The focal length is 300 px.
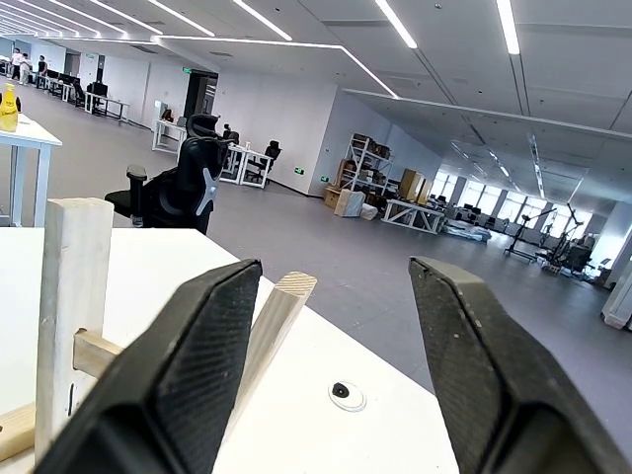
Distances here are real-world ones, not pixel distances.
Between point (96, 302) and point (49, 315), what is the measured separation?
23mm

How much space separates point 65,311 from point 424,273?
0.197 m

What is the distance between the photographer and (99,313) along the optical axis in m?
0.191

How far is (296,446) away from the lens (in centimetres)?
34.7

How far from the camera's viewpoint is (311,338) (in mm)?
558

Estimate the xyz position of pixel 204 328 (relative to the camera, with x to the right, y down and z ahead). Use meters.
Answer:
(-0.027, 0.017, 0.066)

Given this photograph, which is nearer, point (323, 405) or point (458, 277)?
point (458, 277)

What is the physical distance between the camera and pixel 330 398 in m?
0.432

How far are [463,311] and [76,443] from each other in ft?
0.283

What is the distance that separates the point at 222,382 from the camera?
0.077m

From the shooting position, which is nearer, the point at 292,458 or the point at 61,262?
the point at 61,262

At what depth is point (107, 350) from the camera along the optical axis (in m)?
0.175

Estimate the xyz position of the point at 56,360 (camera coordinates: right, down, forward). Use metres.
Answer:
(-0.159, 0.064, 0.174)

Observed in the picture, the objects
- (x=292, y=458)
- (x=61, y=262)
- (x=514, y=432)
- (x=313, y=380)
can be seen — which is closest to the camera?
(x=514, y=432)

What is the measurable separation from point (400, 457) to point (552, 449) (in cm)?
38.0

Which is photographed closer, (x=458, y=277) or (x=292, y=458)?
(x=458, y=277)

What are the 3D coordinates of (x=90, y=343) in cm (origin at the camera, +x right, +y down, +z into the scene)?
(-14.0, 5.4, 17.6)

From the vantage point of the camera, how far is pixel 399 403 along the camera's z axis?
18.31 inches

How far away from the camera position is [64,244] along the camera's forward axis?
160 millimetres

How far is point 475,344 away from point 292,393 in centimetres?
40.6

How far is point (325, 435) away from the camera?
37.1cm

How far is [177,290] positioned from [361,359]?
0.514 meters

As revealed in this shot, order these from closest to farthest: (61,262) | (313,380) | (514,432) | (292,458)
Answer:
1. (514,432)
2. (61,262)
3. (292,458)
4. (313,380)
